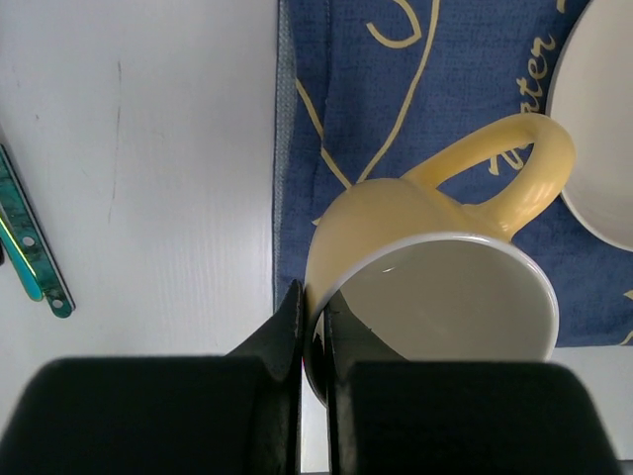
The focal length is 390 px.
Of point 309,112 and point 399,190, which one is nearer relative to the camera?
point 399,190

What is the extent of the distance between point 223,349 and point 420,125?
209 mm

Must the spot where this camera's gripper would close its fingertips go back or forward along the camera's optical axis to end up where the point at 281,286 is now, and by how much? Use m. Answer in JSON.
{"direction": "forward", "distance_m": 0.120}

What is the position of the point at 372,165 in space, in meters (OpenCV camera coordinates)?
(0.033, -0.048, 0.246)

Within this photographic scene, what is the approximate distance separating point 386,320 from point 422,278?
26 millimetres

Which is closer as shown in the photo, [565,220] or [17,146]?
[17,146]

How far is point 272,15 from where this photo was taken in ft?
0.703

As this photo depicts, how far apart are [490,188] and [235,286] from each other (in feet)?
0.611

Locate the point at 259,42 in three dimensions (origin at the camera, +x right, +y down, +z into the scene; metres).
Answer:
(-0.034, -0.113, 0.218)

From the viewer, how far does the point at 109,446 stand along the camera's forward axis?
30 mm

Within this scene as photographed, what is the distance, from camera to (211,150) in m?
0.237

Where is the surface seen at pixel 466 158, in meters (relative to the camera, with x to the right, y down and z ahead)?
(0.047, -0.026, 0.123)

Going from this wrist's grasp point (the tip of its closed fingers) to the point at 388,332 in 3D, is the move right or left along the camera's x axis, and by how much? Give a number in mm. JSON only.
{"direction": "right", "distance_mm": 32}

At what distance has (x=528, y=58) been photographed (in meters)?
0.234

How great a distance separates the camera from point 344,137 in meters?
0.235

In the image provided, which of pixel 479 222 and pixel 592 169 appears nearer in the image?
pixel 479 222

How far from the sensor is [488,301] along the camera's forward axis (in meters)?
0.149

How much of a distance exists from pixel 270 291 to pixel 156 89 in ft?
0.480

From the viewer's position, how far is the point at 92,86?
8.56 inches

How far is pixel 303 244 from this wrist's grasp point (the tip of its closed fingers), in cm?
11.2

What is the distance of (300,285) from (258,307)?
0.147m

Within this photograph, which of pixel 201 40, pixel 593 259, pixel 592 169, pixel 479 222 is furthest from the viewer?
pixel 593 259

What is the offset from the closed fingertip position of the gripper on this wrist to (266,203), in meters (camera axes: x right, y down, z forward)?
(-0.033, -0.042, 0.102)

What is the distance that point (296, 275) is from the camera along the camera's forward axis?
0.877 feet

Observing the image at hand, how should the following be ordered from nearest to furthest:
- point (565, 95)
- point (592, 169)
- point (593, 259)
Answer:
point (565, 95) < point (592, 169) < point (593, 259)

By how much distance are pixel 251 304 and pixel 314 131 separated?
128 mm

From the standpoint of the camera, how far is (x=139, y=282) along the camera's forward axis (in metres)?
0.262
